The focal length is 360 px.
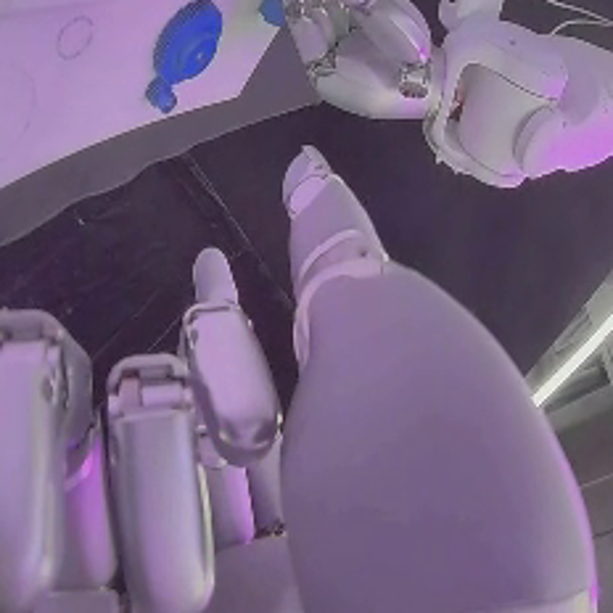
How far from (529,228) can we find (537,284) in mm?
159

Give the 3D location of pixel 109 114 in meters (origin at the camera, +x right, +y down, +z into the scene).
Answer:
(-0.155, -0.122, 0.243)

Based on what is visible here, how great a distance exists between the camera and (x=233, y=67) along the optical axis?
1.171ft

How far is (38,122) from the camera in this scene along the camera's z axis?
7.07 inches

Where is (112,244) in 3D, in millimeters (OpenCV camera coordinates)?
(-467, -122, 784)

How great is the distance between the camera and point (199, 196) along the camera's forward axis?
97.1 cm

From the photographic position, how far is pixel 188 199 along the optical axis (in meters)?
0.946

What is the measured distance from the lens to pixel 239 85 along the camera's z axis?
0.408m

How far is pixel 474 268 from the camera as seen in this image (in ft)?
3.428

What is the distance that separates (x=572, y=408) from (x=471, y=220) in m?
2.010

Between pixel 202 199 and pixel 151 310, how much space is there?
0.296 metres

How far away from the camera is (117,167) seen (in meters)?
0.315

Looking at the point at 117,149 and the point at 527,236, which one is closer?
the point at 117,149

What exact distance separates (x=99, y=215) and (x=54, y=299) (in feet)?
0.624

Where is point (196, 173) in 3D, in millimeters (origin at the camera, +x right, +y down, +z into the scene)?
(-311, -304, 961)

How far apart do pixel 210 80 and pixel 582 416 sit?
286.9 centimetres

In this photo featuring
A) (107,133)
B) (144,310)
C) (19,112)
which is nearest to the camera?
(19,112)

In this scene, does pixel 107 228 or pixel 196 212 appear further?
pixel 196 212

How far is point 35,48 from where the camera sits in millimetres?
140

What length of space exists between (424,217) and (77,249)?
0.924 metres

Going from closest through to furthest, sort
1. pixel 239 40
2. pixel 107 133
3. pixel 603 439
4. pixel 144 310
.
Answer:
1. pixel 107 133
2. pixel 239 40
3. pixel 144 310
4. pixel 603 439

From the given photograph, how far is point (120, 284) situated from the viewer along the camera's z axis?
79.9cm

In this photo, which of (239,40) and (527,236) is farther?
(527,236)
